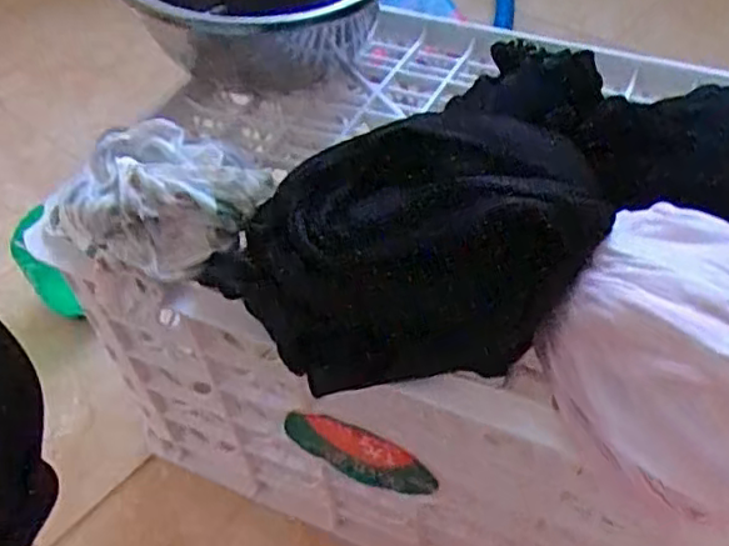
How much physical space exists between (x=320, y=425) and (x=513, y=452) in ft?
0.509

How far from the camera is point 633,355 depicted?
0.308 meters

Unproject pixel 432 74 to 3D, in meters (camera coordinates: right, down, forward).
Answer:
(0.052, -0.153, 0.561)

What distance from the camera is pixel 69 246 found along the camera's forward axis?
18.07 inches

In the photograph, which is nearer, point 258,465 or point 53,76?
point 258,465

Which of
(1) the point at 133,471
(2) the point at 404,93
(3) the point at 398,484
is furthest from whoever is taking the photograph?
(1) the point at 133,471

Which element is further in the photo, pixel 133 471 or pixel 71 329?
pixel 71 329

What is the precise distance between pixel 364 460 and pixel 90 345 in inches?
14.40

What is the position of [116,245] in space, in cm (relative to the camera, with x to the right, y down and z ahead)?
(-13.8, -1.6, 42.3)

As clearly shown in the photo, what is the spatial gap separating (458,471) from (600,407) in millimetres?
137

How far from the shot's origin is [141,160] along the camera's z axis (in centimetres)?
41.4

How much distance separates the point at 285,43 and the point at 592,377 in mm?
301

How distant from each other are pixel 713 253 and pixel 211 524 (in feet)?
1.461

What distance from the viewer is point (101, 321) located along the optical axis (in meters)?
0.514

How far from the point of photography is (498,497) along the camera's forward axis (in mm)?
437

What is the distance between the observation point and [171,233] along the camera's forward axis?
0.421 meters

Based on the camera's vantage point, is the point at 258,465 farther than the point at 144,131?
Yes

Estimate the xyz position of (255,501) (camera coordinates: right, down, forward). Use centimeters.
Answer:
(-8.9, 18.8, 61.5)

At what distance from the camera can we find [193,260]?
428mm

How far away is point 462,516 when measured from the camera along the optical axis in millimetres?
484

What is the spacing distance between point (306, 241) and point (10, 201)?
64.8 cm

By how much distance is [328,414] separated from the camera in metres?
0.472

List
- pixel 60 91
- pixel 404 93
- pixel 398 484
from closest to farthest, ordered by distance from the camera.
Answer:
1. pixel 398 484
2. pixel 404 93
3. pixel 60 91
